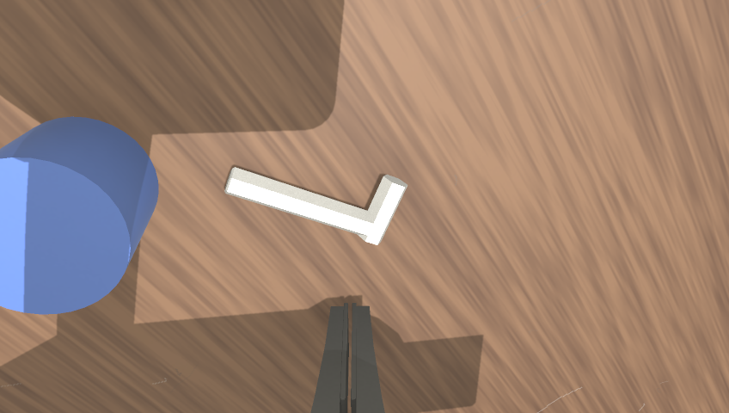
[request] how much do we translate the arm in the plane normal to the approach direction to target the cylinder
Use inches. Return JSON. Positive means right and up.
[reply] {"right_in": -1.9, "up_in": 1.9}
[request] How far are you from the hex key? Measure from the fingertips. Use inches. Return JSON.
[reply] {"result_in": 1.5}
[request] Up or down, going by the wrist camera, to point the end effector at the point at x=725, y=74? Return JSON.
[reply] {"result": "up"}
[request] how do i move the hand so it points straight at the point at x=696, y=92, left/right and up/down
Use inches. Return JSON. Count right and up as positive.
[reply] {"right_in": 3.6, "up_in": 2.3}
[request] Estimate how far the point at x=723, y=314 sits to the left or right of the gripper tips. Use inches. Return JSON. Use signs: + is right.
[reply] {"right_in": 4.9}
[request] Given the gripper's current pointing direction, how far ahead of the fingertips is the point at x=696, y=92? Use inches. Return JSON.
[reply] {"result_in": 0.8}
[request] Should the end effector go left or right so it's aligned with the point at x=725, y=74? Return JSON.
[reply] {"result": "right"}
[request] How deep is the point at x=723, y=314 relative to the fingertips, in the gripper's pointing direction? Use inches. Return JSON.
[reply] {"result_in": 1.0}
